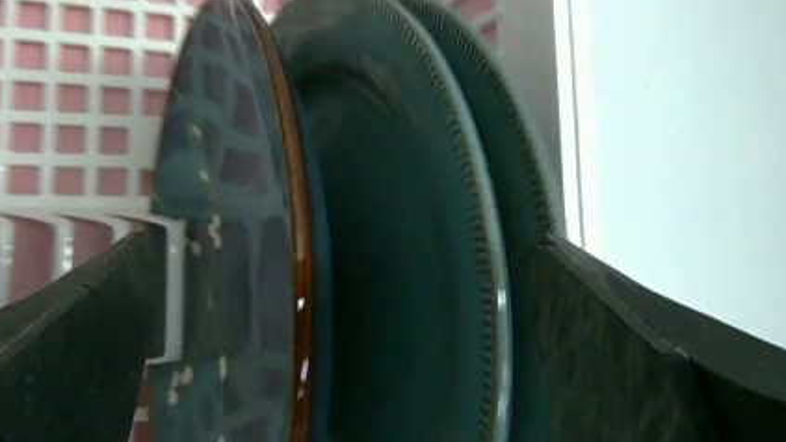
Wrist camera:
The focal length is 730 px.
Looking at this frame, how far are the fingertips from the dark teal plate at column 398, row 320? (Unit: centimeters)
7.1
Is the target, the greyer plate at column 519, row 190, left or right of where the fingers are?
right
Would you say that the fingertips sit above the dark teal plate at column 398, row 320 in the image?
yes
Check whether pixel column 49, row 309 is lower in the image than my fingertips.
yes
